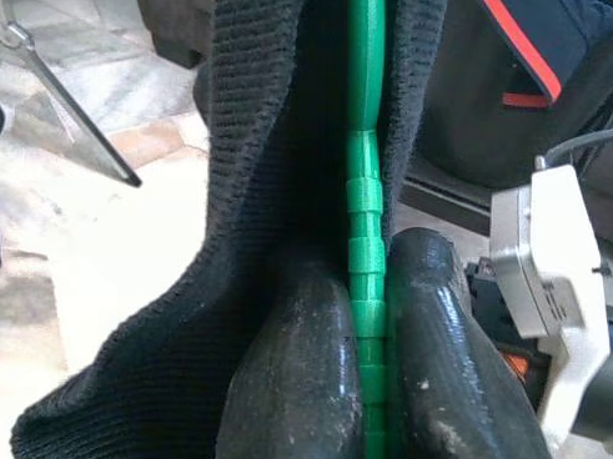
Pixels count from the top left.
Along the camera's viewing axis, point (416, 243) is 8.0 centimetres out.
By my estimate, point (86, 175) is 106.7 centimetres from the camera.
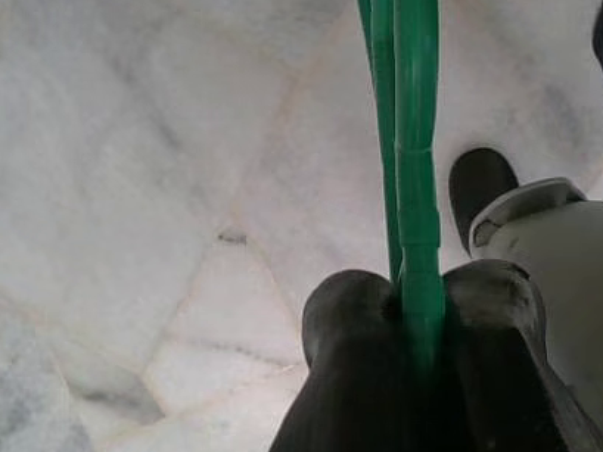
Along the camera's viewing axis, point (83, 81) is 66.8 centimetres out.
By my estimate, point (586, 142) is 55.8 centimetres from the camera.
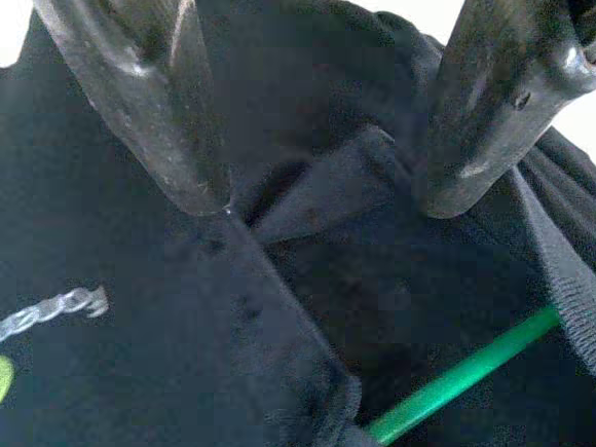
Along the camera's viewing axis, point (518, 121) is 6.5 centimetres out.
By my estimate, point (121, 121) is 6.3 centimetres from the camera.
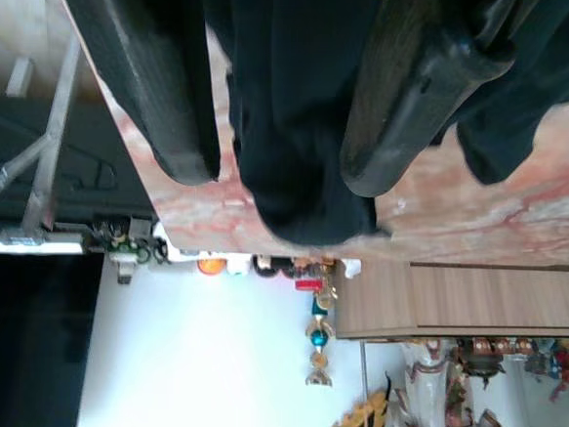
Along the camera's viewing axis, point (439, 192) is 49.7 centimetres out.
By my estimate, point (201, 71) is 7.0 centimetres from the camera.
